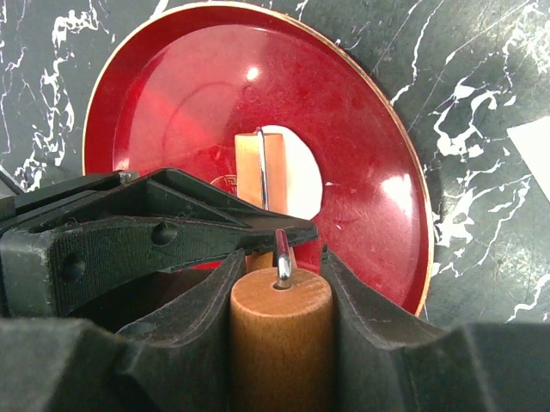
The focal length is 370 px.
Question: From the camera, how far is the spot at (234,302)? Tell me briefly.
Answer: From the lens, the spot at (234,302) is about 3.9 inches away.

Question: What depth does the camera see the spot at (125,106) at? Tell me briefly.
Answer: The estimated depth of the spot at (125,106) from the camera is 12.3 inches.

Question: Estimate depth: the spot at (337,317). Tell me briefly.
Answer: From where the picture was taken, the spot at (337,317) is about 3.9 inches away.

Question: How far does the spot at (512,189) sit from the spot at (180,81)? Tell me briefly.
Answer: A string stretched from the spot at (180,81) to the spot at (512,189) would measure 9.2 inches.

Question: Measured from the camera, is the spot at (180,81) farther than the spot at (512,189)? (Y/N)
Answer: Y

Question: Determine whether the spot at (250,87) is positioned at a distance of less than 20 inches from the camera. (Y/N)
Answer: Y

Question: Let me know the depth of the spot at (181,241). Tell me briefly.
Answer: Along the camera's viewing axis, the spot at (181,241) is 5.2 inches out.

